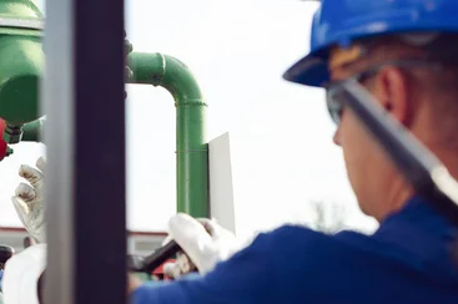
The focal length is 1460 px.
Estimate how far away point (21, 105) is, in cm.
290.2
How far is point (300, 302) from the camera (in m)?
1.820
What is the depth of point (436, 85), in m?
1.918
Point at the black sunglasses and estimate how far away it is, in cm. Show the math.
Position in the image: (362, 77)
Edges: (327, 101), (437, 62)
Size in pixels = sqrt((437 - 327)^2 + (101 - 62)^2) = 117 px
Actual size ≈ 15.9 cm
Depth = focal length * actual size / size in pixels = 1460 * 15.9 / 117 = 198.4 cm
